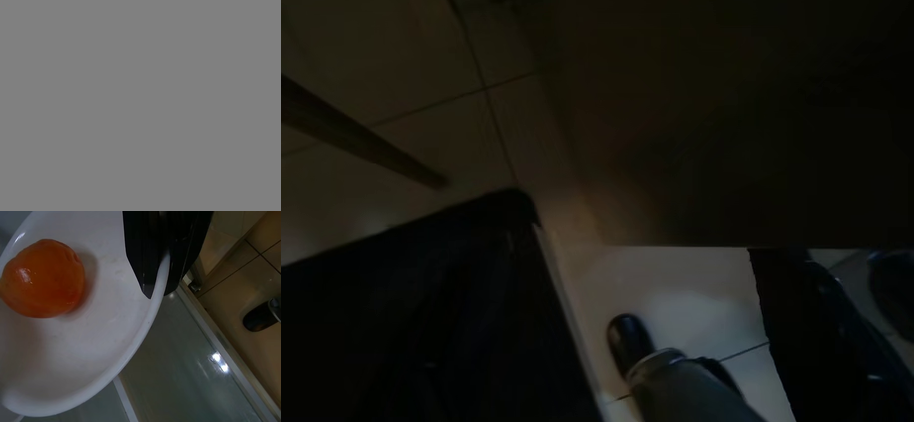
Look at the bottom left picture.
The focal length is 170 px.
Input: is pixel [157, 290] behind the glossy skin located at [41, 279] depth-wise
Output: Nope.
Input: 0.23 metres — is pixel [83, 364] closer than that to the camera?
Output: Yep.
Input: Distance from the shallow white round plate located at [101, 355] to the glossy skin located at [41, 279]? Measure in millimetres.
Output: I get 76 millimetres.
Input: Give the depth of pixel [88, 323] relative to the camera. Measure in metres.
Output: About 0.142 metres from the camera.
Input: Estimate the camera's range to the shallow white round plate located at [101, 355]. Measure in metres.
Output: It's about 0.124 metres away.
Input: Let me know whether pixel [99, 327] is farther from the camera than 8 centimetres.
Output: Yep.
